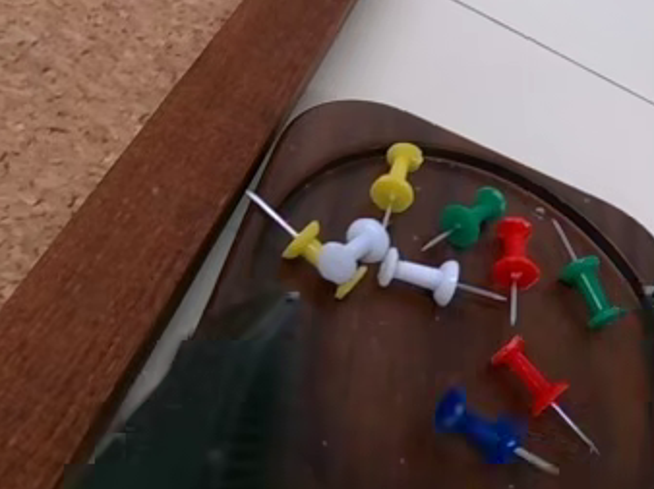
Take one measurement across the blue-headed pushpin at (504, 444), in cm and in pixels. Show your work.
True span ≈ 2.3 cm
Edge pixels: (440, 404), (555, 475)
Apparent span = √((555 - 440)² + (475 - 404)²) = 135 px
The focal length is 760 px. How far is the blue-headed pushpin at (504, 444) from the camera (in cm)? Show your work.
Distance = focal length × true span / apparent span = 760 × 2.3 / 135 = 12.9 cm
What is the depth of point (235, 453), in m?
0.076
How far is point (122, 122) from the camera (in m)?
0.124
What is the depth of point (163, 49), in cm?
13.7
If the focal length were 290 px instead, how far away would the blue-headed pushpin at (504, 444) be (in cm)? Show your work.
Distance = focal length × true span / apparent span = 290 × 2.3 / 135 = 4.9 cm
